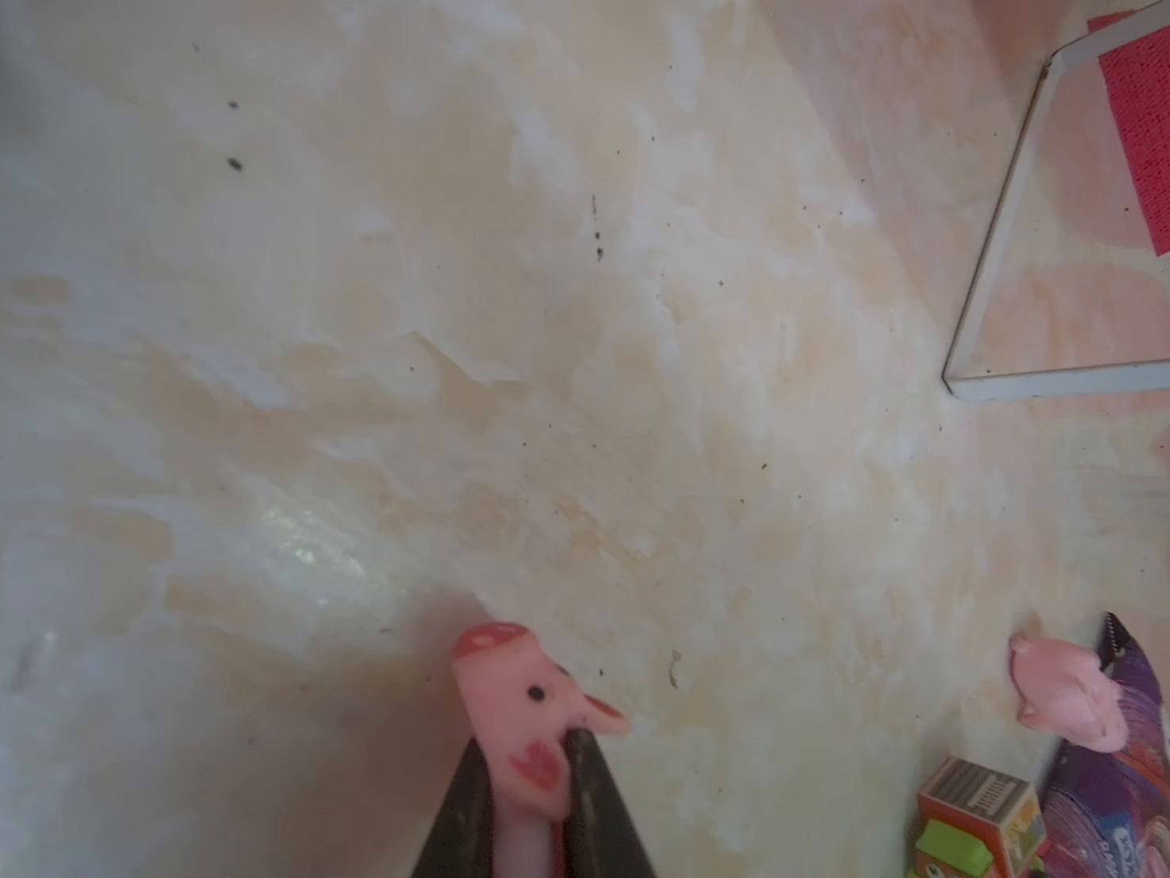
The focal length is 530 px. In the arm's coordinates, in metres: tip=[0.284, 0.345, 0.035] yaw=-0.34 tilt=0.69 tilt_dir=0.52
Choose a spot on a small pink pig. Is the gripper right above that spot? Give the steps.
Small pink pig: pixel (521, 702)
Going straight down, the gripper lands at: (521, 758)
Error right in the image ≈ -0.001 m
Error up in the image ≈ 0.010 m
Image right, in the arm's axes = (cos(yaw), sin(yaw)) = (cos(-0.34), sin(-0.34)) = (0.943, -0.333)
Image up, in the arm's axes = (-sin(yaw), cos(yaw)) = (0.333, 0.943)
Move = error right · image right + error up · image up = -0.001 · (0.943, -0.333) + 0.010 · (0.333, 0.943) = (0.002, 0.010) m
Target = tip + move = (0.284, 0.345) + (0.002, 0.010) = (0.286, 0.355) m
Length of the move = √(0.002² + 0.010²) = 0.010 m
Lined up (within 0.02 m)? 0.010 < 0.02, so yes
